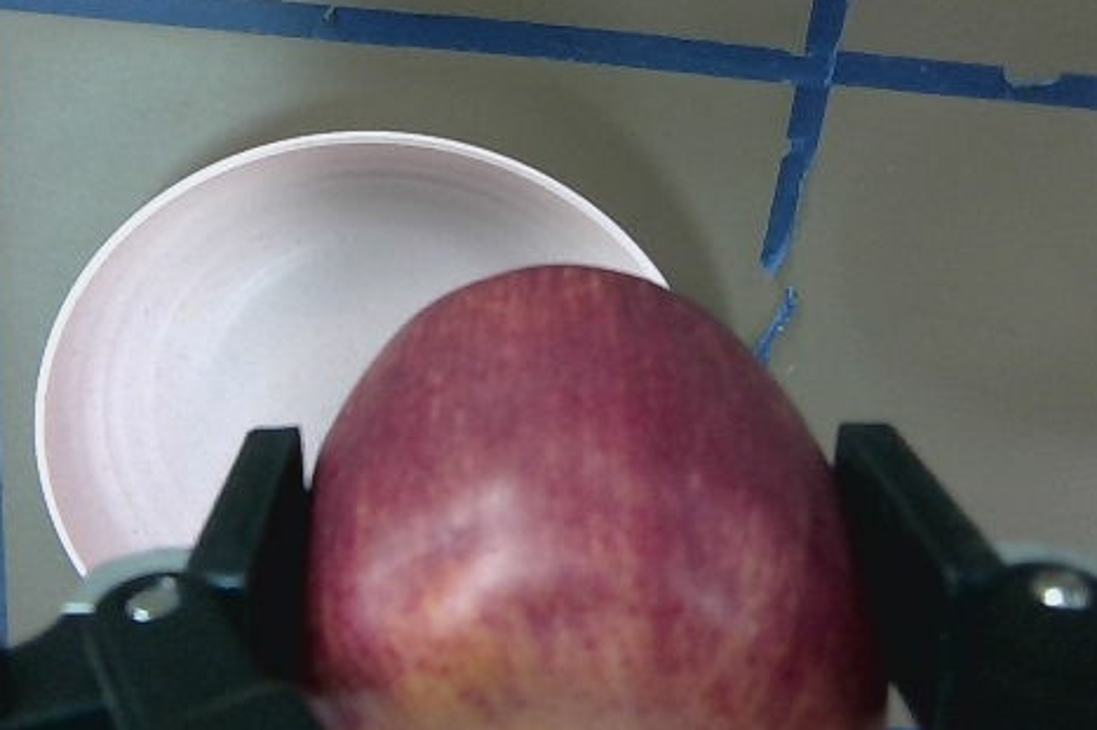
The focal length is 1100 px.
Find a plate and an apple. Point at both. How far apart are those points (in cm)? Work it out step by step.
Plate: pixel (243, 299), depth ≈ 32.7 cm
Apple: pixel (581, 569), depth ≈ 10.6 cm
Difference across the image ≈ 8.2 cm
Depth difference = 32.7 - 10.6 = 22.1 cm
Straight-line distance = √(difference across the image² + depth difference²) = √(8.2² + 22.1²) = 23.6 cm
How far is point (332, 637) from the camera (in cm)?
11.4
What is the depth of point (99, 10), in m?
0.305
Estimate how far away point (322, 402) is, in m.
0.338
